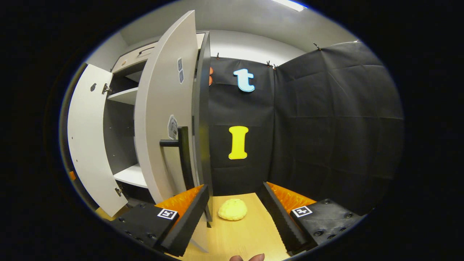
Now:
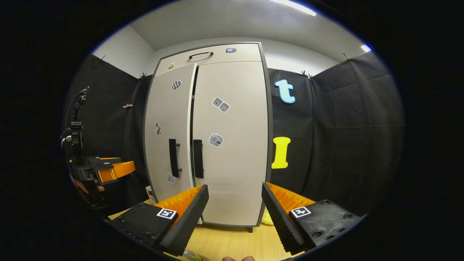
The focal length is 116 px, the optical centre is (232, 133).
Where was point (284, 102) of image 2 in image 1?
[241, 91]
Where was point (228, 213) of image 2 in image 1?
hidden
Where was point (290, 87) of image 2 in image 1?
[251, 76]
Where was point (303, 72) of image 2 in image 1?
[267, 62]
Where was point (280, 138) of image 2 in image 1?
[236, 127]
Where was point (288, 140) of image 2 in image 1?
[246, 129]
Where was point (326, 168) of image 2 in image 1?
[290, 159]
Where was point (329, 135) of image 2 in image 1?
[291, 124]
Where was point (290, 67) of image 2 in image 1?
[255, 57]
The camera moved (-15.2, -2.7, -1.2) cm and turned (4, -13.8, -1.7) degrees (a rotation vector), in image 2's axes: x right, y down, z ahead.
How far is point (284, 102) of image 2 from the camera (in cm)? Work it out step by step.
In image 1: (241, 91)
Lens distortion: too large to triangulate
Depth ≈ 99.9 cm
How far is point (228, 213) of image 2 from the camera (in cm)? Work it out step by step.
In image 1: hidden, so can't triangulate
Depth ≈ 37.1 cm
